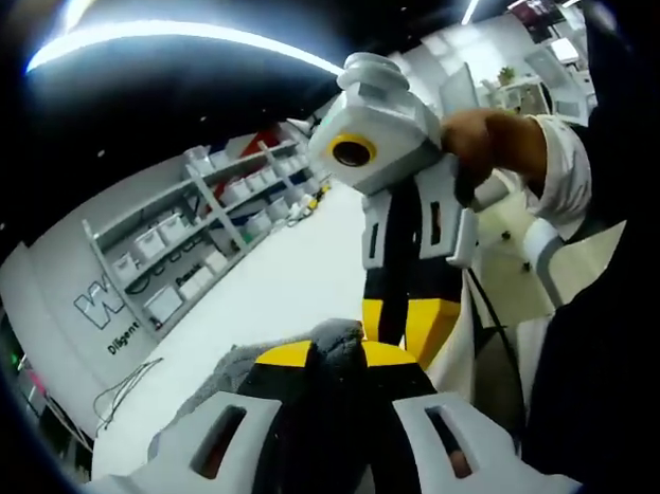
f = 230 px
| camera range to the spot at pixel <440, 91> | 93 cm |
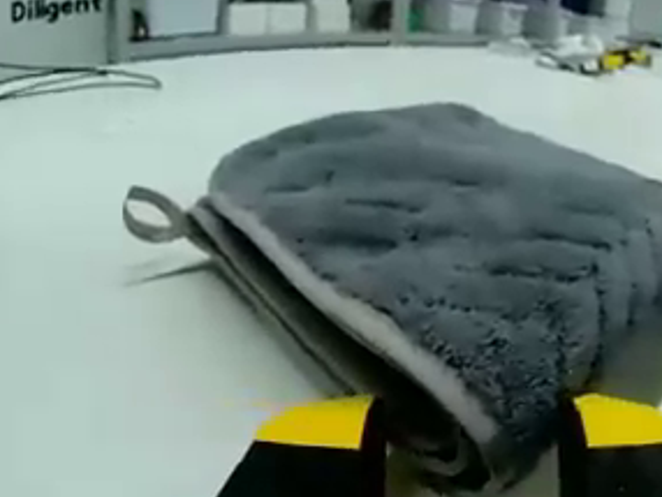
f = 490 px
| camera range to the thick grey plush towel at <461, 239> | 14 cm |
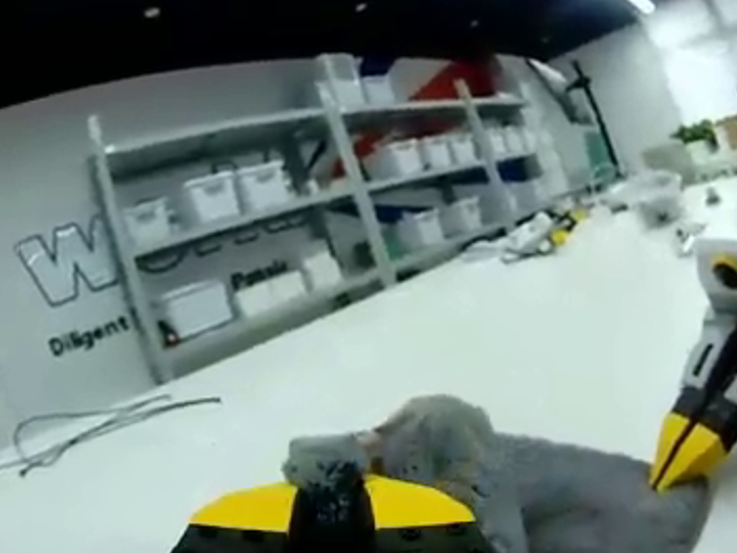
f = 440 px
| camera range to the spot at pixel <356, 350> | 84 cm |
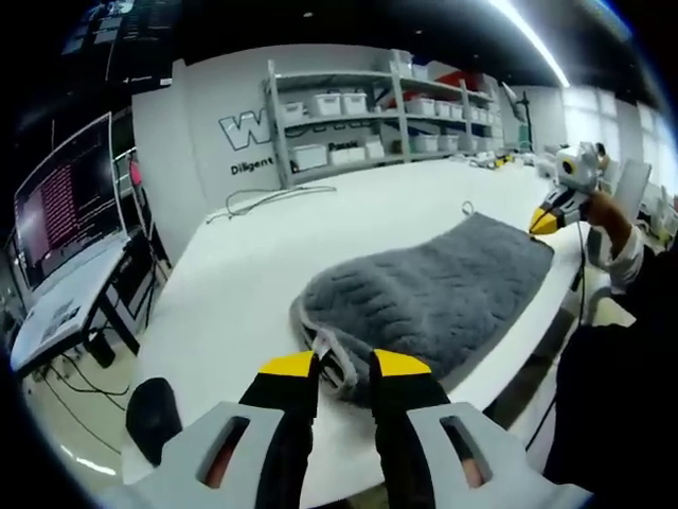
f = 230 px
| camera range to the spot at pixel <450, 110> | 267 cm |
